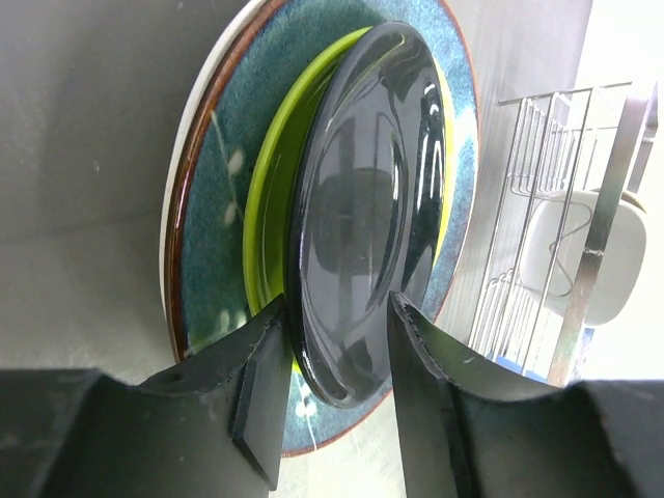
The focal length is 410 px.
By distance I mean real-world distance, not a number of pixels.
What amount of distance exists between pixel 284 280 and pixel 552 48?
0.480 m

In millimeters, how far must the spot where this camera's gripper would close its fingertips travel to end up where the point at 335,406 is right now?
46

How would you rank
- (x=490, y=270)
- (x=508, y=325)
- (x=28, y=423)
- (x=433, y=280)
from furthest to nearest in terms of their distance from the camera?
(x=508, y=325) → (x=490, y=270) → (x=433, y=280) → (x=28, y=423)

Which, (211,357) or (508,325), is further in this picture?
(508,325)

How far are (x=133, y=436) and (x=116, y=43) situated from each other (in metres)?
0.116

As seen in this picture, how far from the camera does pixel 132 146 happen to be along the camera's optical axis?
0.417 ft

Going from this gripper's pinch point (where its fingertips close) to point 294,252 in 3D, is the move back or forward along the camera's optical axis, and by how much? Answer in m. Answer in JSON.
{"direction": "back", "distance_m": 0.025}

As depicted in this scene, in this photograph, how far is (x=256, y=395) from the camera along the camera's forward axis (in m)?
0.085

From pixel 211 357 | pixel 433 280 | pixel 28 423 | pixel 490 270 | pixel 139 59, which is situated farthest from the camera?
pixel 490 270

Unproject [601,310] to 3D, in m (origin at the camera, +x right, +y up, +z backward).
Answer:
(0.198, -0.046, -0.300)

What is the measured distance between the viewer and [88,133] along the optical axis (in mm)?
116

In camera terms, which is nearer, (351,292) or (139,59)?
(139,59)

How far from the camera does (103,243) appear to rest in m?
0.128

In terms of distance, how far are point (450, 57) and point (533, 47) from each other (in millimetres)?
274

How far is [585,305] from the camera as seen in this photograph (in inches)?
12.18

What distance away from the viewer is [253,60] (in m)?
0.111

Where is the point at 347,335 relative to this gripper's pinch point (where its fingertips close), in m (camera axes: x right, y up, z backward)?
(0.003, -0.019, -0.030)

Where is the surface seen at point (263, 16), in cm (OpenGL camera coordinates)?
(-2.0, 6.3, -10.8)

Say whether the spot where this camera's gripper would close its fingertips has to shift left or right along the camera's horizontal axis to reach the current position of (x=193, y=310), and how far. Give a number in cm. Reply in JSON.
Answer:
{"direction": "left", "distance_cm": 4.3}

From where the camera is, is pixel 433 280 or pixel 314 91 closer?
pixel 314 91

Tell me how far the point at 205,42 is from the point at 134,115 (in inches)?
1.44

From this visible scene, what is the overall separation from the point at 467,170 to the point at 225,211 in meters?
0.175

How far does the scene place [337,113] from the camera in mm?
137

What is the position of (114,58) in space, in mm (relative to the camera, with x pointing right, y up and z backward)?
(-65, 56, -117)

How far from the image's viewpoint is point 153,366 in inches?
6.03

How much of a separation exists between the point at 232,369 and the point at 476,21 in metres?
0.310

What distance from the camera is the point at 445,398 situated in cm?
6.5
